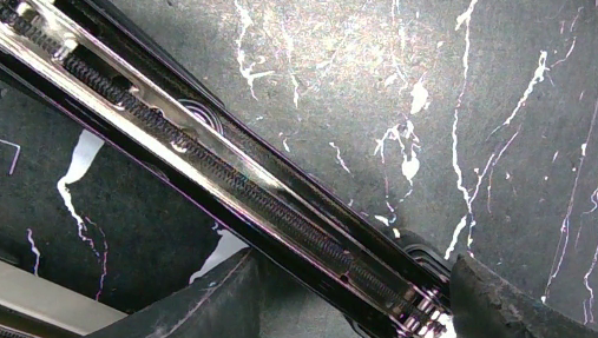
The distance from the camera to pixel (24, 271) comes out to 13.8 centimetres.
When pixel (573, 242) and pixel (301, 14) are compared by distance to the camera, the closer is pixel (301, 14).
In camera coordinates, pixel (263, 287) has a depth of 15.9 centimetres.
